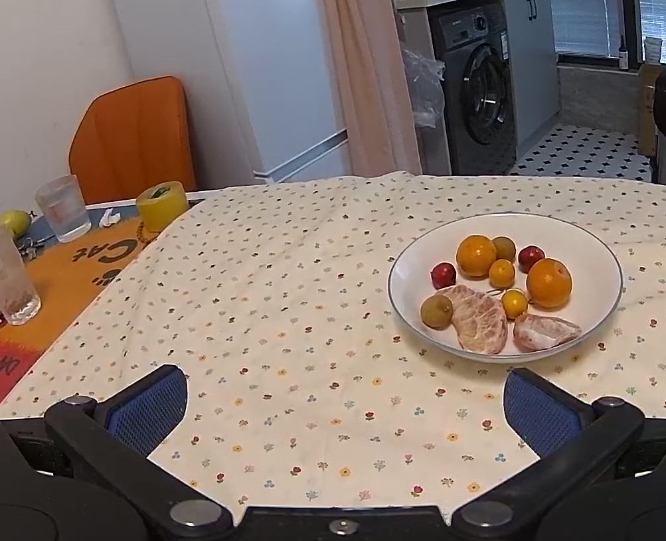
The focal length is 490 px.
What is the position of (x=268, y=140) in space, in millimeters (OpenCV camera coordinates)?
(-167, -335, 1245)

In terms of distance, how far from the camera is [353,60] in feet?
4.389

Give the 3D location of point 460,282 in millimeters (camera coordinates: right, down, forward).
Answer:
(124, 12, 472)

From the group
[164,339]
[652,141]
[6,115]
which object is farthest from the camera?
[652,141]

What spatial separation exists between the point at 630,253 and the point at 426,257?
0.707 feet

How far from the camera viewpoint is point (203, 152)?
1.361m

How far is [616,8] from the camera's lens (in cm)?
217.1

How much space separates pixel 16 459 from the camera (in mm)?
65

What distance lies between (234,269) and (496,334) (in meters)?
0.329

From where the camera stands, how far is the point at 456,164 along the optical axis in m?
1.908

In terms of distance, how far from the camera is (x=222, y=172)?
53.52 inches

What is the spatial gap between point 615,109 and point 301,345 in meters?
2.721

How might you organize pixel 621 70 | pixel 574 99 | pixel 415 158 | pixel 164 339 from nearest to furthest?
pixel 164 339, pixel 415 158, pixel 621 70, pixel 574 99

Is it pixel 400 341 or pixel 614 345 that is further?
pixel 400 341

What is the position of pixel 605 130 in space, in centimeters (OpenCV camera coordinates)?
(159.0, -80.7, 249.4)

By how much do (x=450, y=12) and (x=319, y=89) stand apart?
29.38 inches

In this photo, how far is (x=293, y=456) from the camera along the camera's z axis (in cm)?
34.9

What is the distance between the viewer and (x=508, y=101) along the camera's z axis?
2110 mm

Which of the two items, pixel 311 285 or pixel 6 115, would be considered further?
pixel 6 115

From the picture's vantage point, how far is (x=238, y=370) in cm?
44.1

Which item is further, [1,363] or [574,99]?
[574,99]

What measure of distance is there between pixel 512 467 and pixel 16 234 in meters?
0.968

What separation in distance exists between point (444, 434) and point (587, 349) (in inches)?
5.57
